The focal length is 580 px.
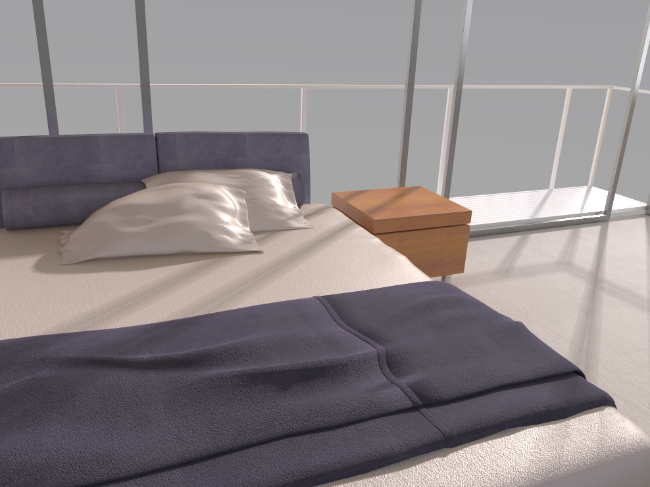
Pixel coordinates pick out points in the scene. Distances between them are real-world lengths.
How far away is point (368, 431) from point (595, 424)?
608 mm

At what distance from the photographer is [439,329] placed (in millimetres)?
1894

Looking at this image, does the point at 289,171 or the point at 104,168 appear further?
the point at 289,171

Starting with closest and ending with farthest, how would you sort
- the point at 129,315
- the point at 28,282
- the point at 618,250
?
the point at 129,315, the point at 28,282, the point at 618,250

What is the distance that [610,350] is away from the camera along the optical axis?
3.01 m

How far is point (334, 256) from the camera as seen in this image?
2.55 meters

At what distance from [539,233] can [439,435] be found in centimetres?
369

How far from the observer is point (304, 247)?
8.65ft

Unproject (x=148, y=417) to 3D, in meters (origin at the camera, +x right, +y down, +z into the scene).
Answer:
(-0.43, 0.42, 1.42)

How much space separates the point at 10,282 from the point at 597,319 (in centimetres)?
298

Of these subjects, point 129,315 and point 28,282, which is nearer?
point 129,315

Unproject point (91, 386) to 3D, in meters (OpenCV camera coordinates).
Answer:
(-0.61, 0.37, 1.52)

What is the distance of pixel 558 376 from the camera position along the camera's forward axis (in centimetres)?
171

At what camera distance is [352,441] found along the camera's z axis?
1387 millimetres

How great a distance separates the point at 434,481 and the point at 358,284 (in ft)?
3.46

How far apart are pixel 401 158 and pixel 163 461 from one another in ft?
10.2

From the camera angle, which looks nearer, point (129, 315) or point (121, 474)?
point (121, 474)

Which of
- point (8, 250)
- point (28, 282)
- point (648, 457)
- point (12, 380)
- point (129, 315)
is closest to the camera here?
point (648, 457)

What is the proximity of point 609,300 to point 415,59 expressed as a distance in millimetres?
1969

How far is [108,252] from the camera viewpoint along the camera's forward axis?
2380mm

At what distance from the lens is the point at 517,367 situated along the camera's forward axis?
67.0 inches

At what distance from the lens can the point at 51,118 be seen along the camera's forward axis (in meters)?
3.13

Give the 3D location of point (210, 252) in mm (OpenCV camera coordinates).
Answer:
(-492, 40, 2503)
